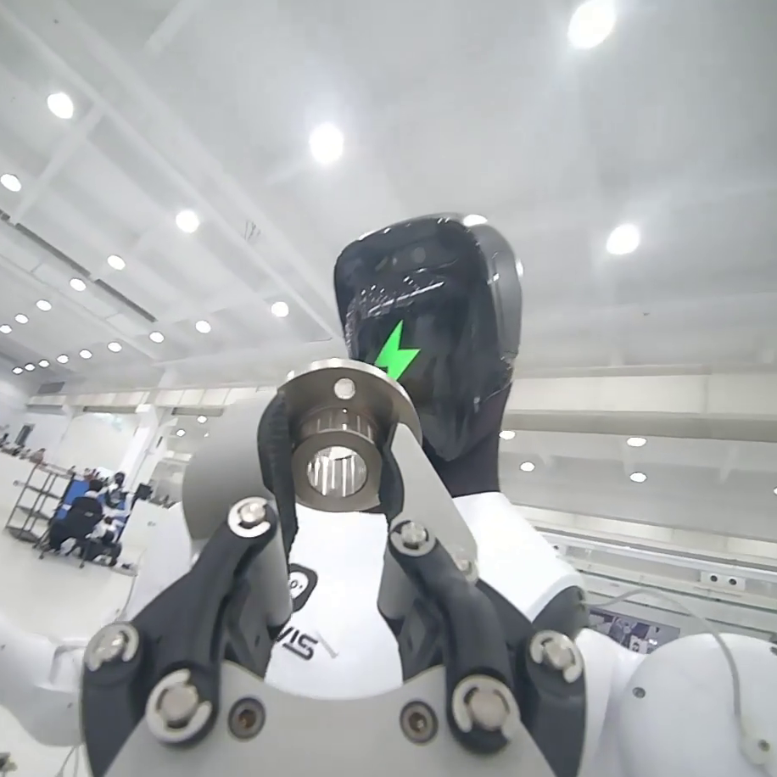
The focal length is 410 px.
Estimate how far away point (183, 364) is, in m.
7.849
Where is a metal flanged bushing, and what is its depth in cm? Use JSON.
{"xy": [343, 407], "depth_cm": 13.3}
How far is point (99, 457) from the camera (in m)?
6.855
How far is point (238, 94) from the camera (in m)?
3.797
